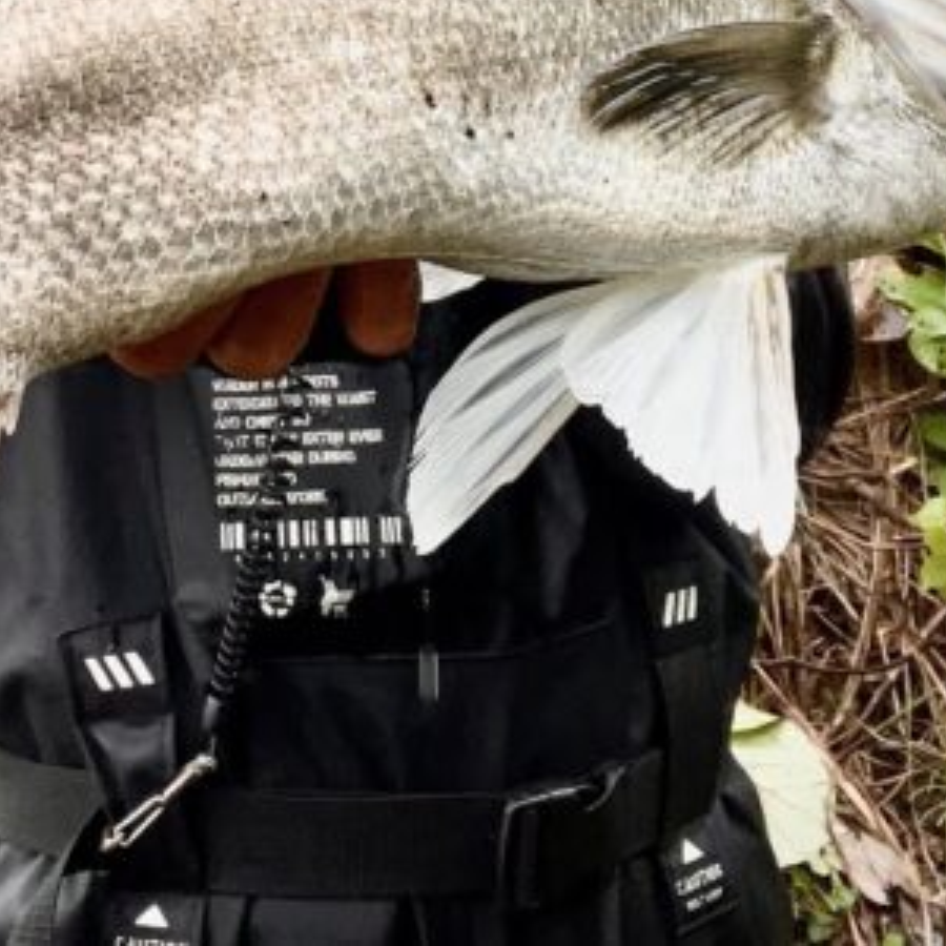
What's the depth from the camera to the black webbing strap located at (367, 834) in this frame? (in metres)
1.253 metres
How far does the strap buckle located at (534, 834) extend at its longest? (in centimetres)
7.5 centimetres
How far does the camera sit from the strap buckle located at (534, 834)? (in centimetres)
125.1 centimetres
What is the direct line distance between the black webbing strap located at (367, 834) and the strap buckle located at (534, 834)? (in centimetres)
7.1 centimetres
